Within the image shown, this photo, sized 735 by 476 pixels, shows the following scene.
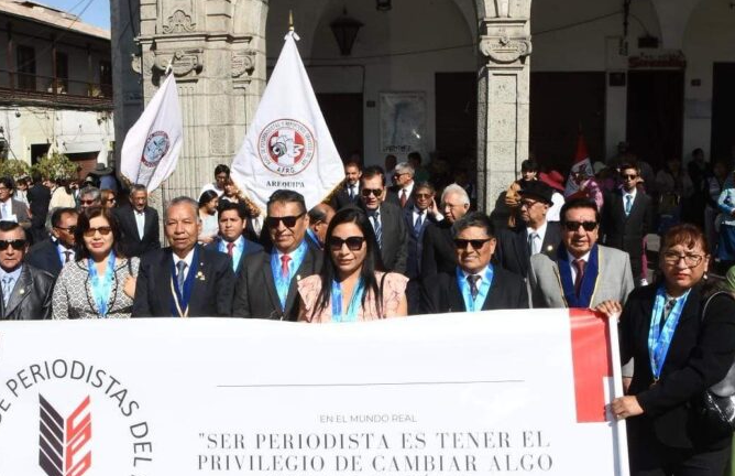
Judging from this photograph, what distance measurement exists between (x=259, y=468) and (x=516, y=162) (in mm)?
7564

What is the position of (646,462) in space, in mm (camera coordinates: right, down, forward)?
(1227, 985, 3682)

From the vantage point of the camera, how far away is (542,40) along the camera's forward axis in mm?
16479

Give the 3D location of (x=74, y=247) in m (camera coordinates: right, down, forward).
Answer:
(-2.26, 0.07, 6.44)

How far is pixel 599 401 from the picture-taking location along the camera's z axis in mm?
3483

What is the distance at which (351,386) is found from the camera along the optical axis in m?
3.57

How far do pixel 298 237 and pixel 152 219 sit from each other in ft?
14.0

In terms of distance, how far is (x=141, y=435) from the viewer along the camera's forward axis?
11.9 feet

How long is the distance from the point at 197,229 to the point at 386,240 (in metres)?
2.31

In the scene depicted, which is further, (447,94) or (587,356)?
(447,94)

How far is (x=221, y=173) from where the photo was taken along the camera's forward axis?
9.85m

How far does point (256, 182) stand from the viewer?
7079 mm

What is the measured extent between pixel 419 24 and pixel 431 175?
3.21 meters

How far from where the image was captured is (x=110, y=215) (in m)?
5.10

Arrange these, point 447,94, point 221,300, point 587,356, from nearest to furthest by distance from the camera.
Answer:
point 587,356
point 221,300
point 447,94

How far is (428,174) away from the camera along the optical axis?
15610 mm

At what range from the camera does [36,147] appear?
3144cm

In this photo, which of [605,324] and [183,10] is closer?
[605,324]

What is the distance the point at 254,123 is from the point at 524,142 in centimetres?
456

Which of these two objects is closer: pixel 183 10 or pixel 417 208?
pixel 417 208

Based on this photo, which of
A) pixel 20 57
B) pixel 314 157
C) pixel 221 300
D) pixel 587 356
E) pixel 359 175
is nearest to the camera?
pixel 587 356

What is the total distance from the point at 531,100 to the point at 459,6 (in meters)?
2.33

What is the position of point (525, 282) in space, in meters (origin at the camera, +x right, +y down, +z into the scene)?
(0.84, 0.24, 4.46)
